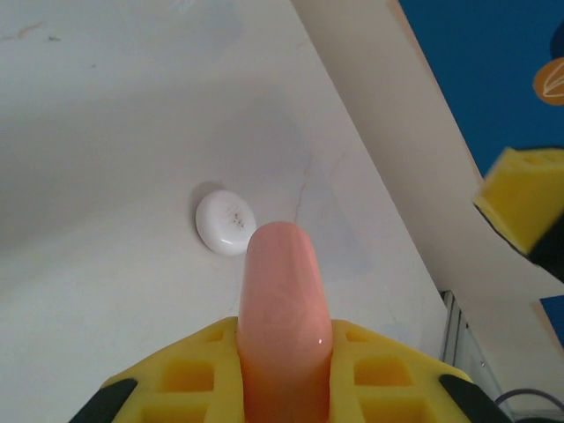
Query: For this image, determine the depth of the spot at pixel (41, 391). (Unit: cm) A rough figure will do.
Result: 15 cm.
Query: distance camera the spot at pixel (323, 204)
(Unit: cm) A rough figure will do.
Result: 39 cm.
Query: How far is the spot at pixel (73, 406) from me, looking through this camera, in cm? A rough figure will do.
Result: 16 cm.
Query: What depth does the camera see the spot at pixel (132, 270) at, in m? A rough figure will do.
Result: 0.20 m.
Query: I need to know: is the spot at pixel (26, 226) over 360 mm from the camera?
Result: No.
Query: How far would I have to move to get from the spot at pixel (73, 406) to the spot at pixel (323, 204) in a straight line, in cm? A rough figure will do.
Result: 29 cm.
